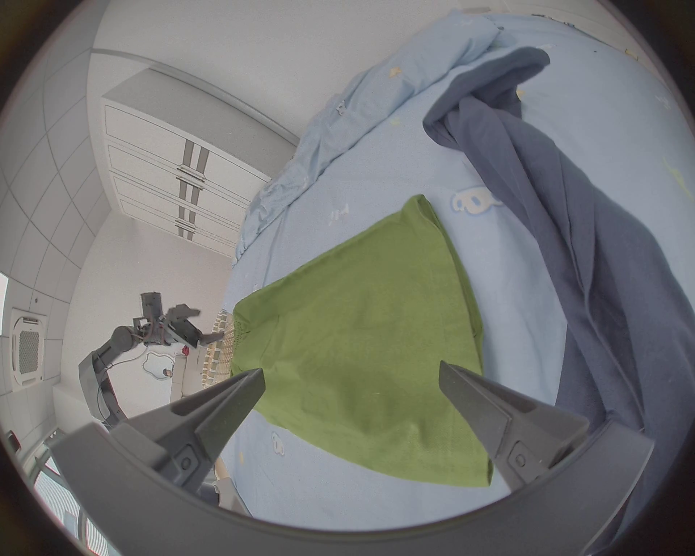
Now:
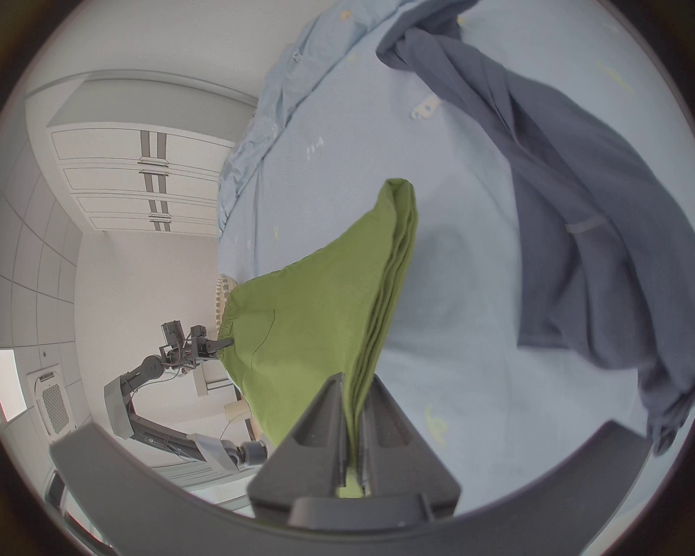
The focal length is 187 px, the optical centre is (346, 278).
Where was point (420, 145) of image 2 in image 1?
[460, 254]
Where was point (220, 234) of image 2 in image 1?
[235, 262]
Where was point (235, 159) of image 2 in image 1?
[264, 197]
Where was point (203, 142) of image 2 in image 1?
[241, 169]
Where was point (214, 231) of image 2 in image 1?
[232, 254]
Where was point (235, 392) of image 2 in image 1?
hidden
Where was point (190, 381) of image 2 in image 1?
[168, 388]
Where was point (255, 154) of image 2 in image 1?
[283, 198]
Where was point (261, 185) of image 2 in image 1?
[281, 232]
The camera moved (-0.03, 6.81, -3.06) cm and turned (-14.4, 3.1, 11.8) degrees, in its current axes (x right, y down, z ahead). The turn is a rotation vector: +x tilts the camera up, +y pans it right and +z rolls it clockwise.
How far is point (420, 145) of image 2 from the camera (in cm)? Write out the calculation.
Same point in image 1: (460, 254)
Lens distortion: too large to triangulate
Estimated depth ≈ 16.8 cm
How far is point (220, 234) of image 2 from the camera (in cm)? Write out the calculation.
Same point in image 1: (235, 262)
Lens distortion: too large to triangulate
Estimated depth ≈ 108.8 cm
